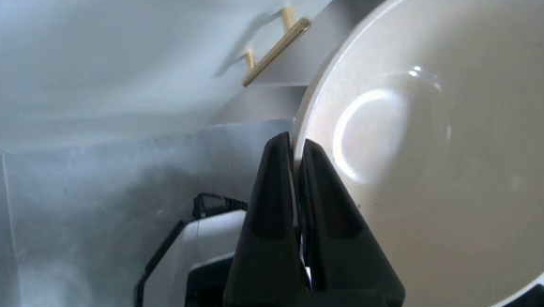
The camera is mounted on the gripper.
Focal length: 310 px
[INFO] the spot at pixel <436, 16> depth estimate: 0.140m
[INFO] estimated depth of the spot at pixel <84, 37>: 0.193m
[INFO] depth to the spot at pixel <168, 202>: 0.836m
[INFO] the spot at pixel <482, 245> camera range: 0.165m
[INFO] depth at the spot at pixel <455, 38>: 0.151m
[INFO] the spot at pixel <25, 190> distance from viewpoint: 0.689m
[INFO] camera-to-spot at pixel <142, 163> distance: 0.807m
